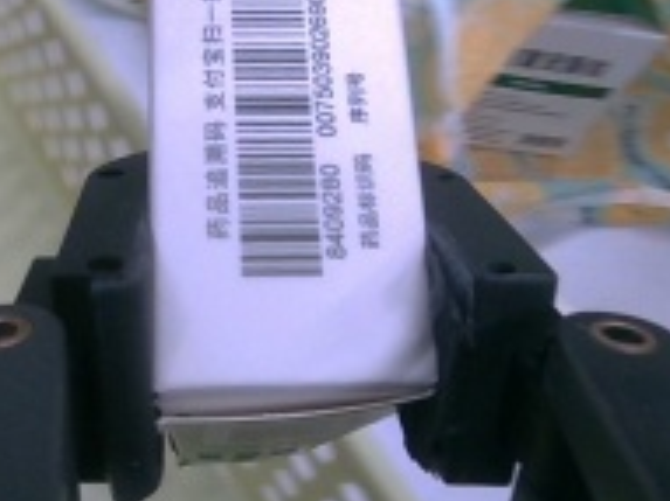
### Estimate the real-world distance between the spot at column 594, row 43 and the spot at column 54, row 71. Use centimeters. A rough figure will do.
20 cm

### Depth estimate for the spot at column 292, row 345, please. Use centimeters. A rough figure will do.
9 cm

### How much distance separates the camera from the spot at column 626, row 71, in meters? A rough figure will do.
0.33 m

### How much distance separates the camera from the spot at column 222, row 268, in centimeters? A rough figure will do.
9 cm

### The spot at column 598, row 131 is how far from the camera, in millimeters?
384 mm

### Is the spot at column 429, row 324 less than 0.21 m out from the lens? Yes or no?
yes

